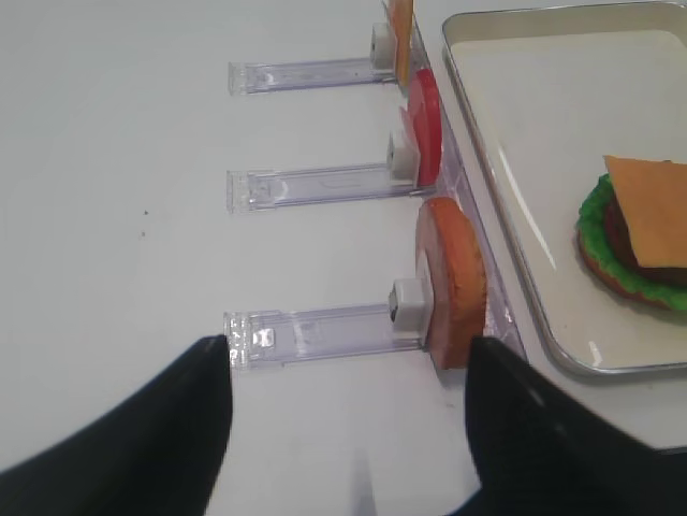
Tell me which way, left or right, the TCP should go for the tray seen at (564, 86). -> Right.
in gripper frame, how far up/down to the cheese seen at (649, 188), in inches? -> 1.1 inches down.
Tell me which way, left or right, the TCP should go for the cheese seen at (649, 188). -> Right.
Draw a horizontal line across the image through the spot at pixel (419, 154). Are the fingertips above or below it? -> Below.
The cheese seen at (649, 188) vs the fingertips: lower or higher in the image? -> Higher.
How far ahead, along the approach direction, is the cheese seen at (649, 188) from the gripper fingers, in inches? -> Roughly 8.8 inches.
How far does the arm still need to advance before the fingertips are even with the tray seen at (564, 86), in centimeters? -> Roughly 38.9 centimeters.
